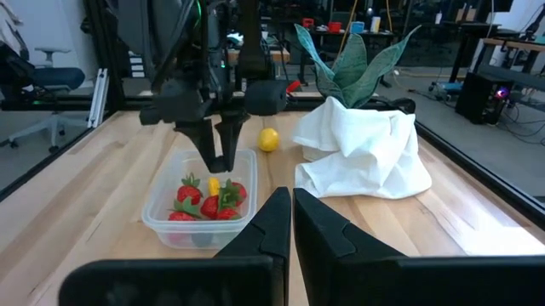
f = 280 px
### What's the extra depth of the spot at pixel [480, 49] beyond the white cloth at [366, 149]? Measure in m. Just the number.
2.82

### What's the extra depth of the spot at pixel [380, 36] beyond the spot at pixel [205, 191]? Measure in m. Just the number.
3.75

### What's the extra depth of the spot at pixel [513, 107] beyond the spot at pixel [308, 200]? Measure in m. Just the number.
3.16

### How far away from the viewer does the spot at pixel [434, 83] sit? Measure in m. Just the number.
3.84

